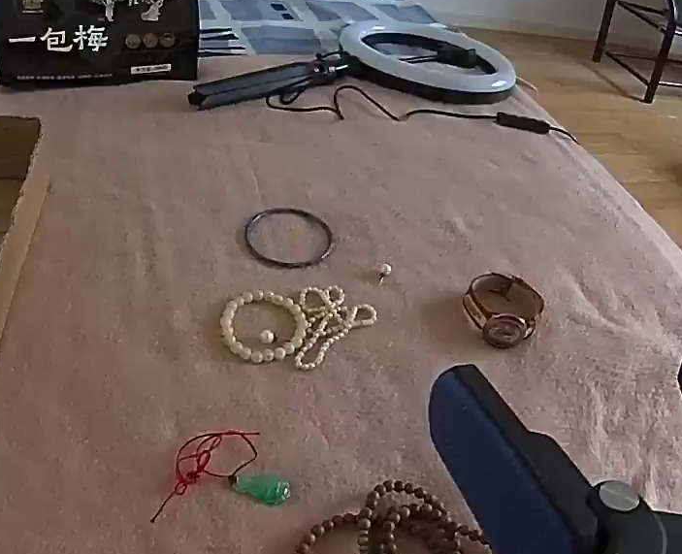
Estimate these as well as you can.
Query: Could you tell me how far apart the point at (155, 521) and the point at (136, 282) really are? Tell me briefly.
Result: My estimate is 18.4 cm.
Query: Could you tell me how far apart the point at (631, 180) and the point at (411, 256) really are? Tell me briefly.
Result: My estimate is 114.4 cm.
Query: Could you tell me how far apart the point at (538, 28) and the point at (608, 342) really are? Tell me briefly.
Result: My estimate is 202.6 cm.
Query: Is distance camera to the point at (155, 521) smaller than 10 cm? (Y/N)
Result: N
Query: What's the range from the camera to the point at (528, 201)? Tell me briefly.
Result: Depth: 57.4 cm.
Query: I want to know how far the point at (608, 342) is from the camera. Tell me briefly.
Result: The depth is 44.2 cm.
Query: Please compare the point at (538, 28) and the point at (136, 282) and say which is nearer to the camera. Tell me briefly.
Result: The point at (136, 282) is closest.
